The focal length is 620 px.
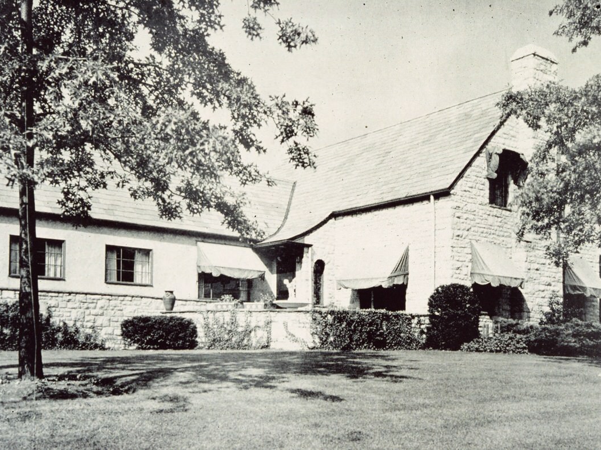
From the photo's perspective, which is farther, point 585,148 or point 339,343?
point 339,343

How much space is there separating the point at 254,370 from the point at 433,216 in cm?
994

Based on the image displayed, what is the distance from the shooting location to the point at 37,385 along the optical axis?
29.4 ft

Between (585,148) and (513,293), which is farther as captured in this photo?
(513,293)

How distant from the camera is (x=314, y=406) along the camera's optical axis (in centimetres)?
849

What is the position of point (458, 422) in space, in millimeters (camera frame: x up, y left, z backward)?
(-2507, -2001, -7934)

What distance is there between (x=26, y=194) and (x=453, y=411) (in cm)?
711

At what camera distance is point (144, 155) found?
31.0ft

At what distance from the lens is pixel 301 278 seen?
22952 millimetres

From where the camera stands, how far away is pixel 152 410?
26.0 feet

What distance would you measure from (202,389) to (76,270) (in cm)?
1217

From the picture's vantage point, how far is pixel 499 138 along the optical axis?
21.2 metres

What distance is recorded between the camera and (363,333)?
17.3 metres

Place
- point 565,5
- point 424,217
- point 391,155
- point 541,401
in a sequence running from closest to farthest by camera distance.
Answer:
point 541,401, point 565,5, point 424,217, point 391,155

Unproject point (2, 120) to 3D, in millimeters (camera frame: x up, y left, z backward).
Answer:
(1427, 4058, -8286)

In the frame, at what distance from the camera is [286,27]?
392 inches

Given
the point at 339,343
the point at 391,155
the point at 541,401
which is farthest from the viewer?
the point at 391,155

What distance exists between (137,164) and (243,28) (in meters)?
2.88

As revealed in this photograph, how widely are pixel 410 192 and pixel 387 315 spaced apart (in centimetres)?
463

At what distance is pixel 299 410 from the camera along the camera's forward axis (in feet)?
27.0

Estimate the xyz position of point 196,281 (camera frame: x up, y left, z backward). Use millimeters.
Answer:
(-2103, 3827, -22771)

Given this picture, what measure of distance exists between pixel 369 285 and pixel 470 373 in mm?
8449

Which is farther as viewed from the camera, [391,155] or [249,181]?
[391,155]
